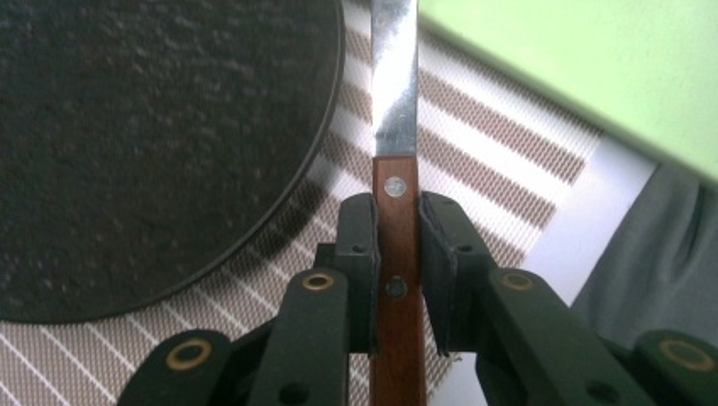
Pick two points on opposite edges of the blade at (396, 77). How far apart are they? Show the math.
Physical span ≈ 1.1 cm
Edge pixels: (373, 77), (415, 77)
Apparent span = 415 − 373 = 42 px
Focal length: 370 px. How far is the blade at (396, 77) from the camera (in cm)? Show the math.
Distance from the camera = focal length × physical span ÷ apparent span = 370 × 1.1 ÷ 42 = 9.7 cm
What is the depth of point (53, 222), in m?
0.147
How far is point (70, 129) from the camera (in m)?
0.160
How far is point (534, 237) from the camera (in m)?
0.141
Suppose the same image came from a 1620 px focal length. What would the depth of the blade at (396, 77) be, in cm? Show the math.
Distance from the camera = focal length × physical span ÷ apparent span = 1620 × 1.1 ÷ 42 = 42.4 cm
